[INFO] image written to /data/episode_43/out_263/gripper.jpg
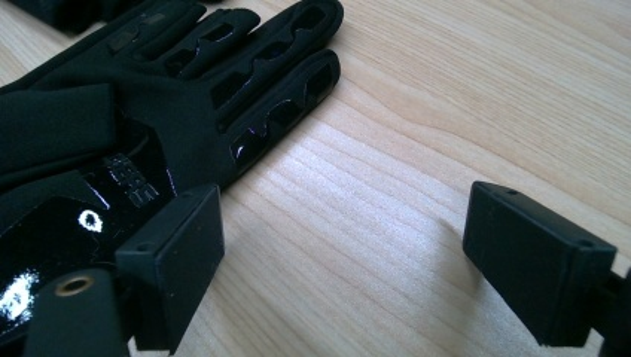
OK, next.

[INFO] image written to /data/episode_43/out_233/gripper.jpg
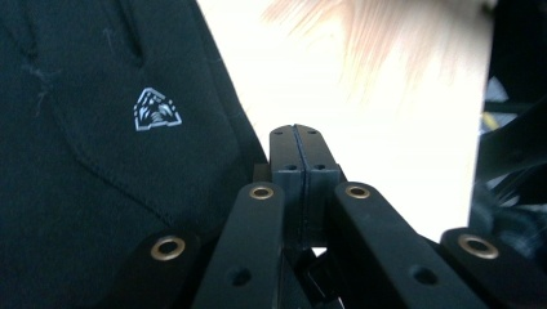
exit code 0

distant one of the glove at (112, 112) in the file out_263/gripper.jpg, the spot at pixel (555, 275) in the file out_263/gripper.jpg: the glove at (112, 112) in the file out_263/gripper.jpg
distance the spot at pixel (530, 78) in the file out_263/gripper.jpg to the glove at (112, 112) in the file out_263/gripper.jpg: 17 centimeters
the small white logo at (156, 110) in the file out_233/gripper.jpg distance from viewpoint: 10 centimeters
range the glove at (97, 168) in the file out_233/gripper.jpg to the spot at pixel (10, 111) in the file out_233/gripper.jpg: 3 centimeters
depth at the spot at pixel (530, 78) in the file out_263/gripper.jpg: 14 centimeters
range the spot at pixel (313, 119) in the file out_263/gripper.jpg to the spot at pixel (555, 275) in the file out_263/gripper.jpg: 9 centimeters
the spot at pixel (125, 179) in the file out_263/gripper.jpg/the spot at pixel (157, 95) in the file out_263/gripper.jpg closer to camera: the spot at pixel (125, 179) in the file out_263/gripper.jpg
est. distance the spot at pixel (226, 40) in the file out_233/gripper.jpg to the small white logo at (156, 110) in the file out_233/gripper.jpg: 6 centimeters
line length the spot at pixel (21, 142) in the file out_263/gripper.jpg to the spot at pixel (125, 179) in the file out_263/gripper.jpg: 4 centimeters
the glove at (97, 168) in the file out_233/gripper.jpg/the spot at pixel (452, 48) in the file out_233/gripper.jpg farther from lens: the spot at pixel (452, 48) in the file out_233/gripper.jpg
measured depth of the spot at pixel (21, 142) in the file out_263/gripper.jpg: 10 centimeters
